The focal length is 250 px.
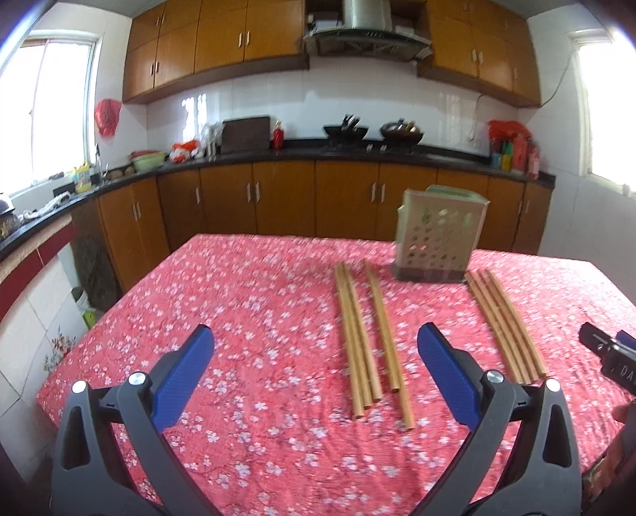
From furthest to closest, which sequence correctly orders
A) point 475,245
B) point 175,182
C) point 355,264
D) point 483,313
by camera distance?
1. point 175,182
2. point 355,264
3. point 475,245
4. point 483,313

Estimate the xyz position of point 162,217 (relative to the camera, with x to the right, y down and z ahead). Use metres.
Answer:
(-1.155, -0.314, 1.548)

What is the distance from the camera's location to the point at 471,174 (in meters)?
1.291

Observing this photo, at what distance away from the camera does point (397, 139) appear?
1.452m

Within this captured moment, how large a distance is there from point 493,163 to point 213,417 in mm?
2334

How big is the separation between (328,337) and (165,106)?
8.380 ft

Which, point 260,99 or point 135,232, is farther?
point 260,99

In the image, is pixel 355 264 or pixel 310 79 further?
pixel 310 79

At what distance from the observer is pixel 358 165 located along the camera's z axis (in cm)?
134.4

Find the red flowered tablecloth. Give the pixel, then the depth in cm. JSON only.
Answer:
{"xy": [239, 318], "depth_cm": 29.3}

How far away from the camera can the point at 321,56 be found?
145.3 cm

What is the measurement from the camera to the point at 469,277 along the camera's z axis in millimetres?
372

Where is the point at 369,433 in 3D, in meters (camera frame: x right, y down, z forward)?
(0.043, 0.144, 0.160)

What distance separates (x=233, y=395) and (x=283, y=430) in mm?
58

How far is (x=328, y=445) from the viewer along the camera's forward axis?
15.3cm

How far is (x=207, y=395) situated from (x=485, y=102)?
101.67 inches

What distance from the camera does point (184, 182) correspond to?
1.430m

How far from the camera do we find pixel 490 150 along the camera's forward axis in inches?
63.87

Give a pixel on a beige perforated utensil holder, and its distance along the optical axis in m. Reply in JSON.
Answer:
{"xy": [439, 238], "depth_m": 0.332}
